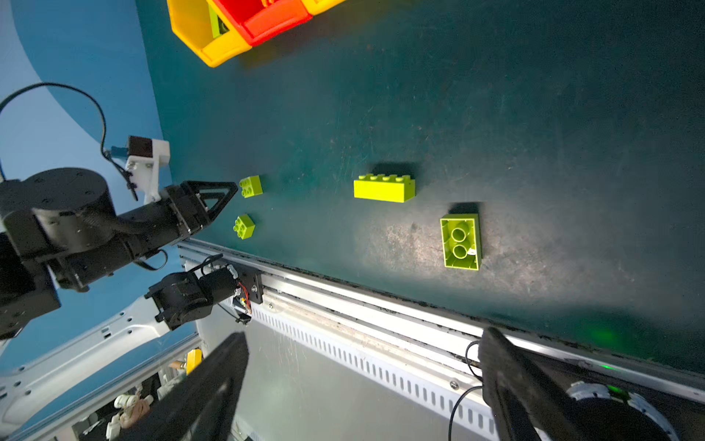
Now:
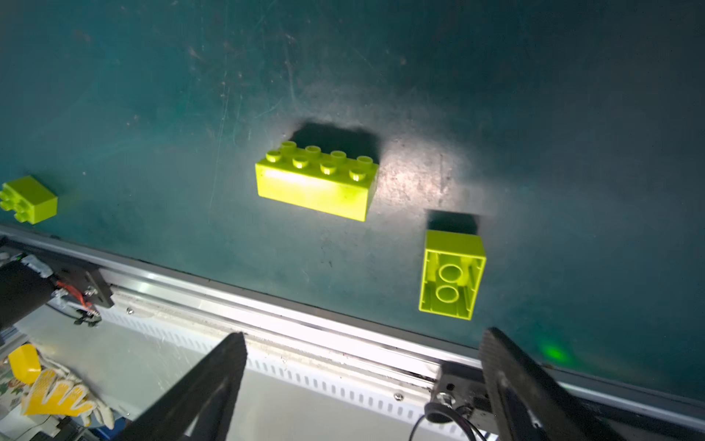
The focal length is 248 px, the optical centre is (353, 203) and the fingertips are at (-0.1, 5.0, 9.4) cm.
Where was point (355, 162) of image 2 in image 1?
[401, 178]
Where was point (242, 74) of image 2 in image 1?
[351, 146]
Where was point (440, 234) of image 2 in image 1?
[453, 214]
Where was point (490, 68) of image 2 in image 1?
[459, 124]
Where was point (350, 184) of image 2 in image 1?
[395, 183]
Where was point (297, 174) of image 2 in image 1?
[371, 182]
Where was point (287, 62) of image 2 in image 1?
[370, 137]
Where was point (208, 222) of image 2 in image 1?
[326, 231]
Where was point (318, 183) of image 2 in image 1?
[381, 185]
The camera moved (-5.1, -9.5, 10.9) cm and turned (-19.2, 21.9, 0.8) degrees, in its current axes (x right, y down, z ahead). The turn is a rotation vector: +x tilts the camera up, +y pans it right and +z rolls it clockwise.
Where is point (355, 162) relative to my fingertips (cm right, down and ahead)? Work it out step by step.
Match in image 1: (401, 178)
Lens distortion: small
Corrected for the turn = (401, 178) rotated by (19.2, -21.9, -0.8) degrees = (303, 86)
Shift in y = 86 - 162 = -76 px
Pixels from centre = 86 - 203 = -117 px
Depth = (focal length * move down - pixels from centre * move ahead) / shift = (248 * (-9.5) - (-117) * 10.9) / (-76) = (-2356 - (-1275.3)) / (-76) = -1080.7 / (-76) = 14.2 cm
Right of the camera = (x - centre x) * depth / focal length = (355 - 353) * 14.2 / 248 = 0.1 cm
Down from the camera = (y - centre y) * depth / focal length = (162 - 203) * 14.2 / 248 = -2.3 cm
Offset = (right, down, depth) - fingertips = (0.1, -2.3, 14.2) - (-0.1, 5.0, 9.4) = (0.2, -7.3, 4.8) cm
Between the fingers? no
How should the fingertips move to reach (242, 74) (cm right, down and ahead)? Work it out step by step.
Match in image 1: (351, 146)
Lens distortion: small
Corrected for the turn = (351, 146) rotated by (19.2, -21.9, -0.8) degrees = (240, 36)
Shift in y = 36 - 74 = -38 px
Pixels from centre = 36 - 203 = -167 px
Depth = (focal length * move down - pixels from centre * move ahead) / shift = (248 * (-9.5) - (-167) * 10.9) / (-38) = (-2356 - (-1820.3)) / (-38) = -535.7 / (-38) = 14.1 cm
Right of the camera ≈ -6.4 cm
Down from the camera ≈ -7.0 cm
Offset = (right, down, depth) - fingertips = (-6.4, -7.0, 14.1) - (-0.1, 5.0, 9.4) = (-6.3, -12.0, 4.7) cm
Between the fingers? no
